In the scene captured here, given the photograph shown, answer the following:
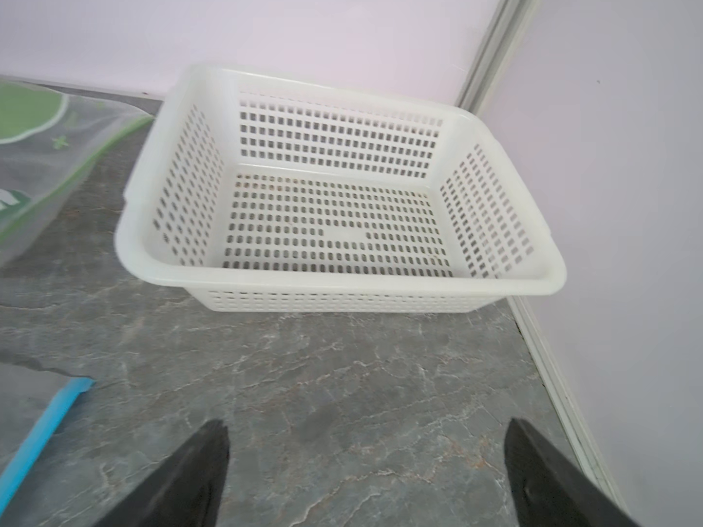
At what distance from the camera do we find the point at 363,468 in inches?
10.17

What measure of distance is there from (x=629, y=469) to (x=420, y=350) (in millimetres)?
219

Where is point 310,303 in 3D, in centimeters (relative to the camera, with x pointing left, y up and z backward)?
(3.5, -3.2, -29.1)

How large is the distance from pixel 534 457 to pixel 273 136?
39.6 centimetres

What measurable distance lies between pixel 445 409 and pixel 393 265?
5.93 inches

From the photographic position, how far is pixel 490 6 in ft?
1.454

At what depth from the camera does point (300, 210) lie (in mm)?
393

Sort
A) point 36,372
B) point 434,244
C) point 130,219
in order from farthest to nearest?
1. point 434,244
2. point 36,372
3. point 130,219

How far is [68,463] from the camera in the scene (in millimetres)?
226

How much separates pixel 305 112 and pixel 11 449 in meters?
0.363

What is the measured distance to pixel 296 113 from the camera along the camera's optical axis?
1.263 feet

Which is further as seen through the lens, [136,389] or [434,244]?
[434,244]

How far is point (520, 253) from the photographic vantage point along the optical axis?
33.1 centimetres

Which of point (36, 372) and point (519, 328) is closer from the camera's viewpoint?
point (36, 372)

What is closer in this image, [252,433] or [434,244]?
[252,433]

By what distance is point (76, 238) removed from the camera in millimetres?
319

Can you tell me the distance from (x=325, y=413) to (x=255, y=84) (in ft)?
1.060

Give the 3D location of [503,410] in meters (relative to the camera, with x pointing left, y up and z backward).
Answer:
(-0.147, -0.131, -0.311)

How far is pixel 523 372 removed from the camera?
0.341 meters

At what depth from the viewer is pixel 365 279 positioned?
0.233 meters

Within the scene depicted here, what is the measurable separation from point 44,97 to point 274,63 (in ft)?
0.858

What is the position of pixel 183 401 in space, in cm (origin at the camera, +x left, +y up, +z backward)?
(12.8, -9.9, -26.0)

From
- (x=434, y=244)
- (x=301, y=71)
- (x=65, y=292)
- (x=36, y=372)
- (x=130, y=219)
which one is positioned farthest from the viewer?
(x=301, y=71)
